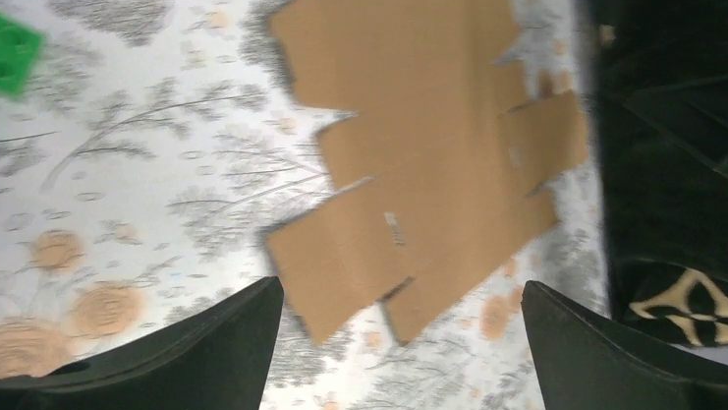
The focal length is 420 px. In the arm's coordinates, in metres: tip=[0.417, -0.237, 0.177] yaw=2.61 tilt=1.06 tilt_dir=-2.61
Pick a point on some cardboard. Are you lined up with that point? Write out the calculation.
Cardboard: pixel (432, 187)
Where the gripper would land, going straight down: (242, 260)
Offset right in the picture ≈ 0.162 m
Offset up in the picture ≈ 0.057 m
Picture right, in the arm's axes = (cos(yaw), sin(yaw)) = (cos(2.61), sin(2.61)) = (-0.862, 0.507)
Picture up, in the arm's axes = (-sin(yaw), cos(yaw)) = (-0.507, -0.862)
Move = offset right · picture right + offset up · picture up = 0.162 · (-0.862, 0.507) + 0.057 · (-0.507, -0.862) = (-0.169, 0.033) m
Target = tip + move = (0.417, -0.237) + (-0.169, 0.033) = (0.248, -0.204) m
Distance to move = √((-0.169)² + 0.033²) = 0.172 m
Lined up (within 0.02 m)? 0.172 ≥ 0.02, so no
